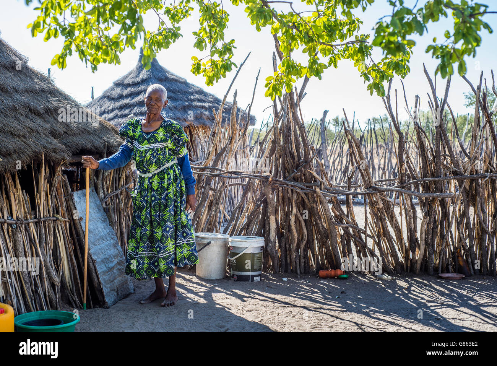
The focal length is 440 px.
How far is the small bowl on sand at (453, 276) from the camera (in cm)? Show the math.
Edges: (438, 276), (465, 276)
Physical size ~ 23.6 cm
Size in the image = 465 - 438 = 27 px
Distance = focal length * physical size / size in the image = 440 * 23.6 / 27 = 384.6 cm
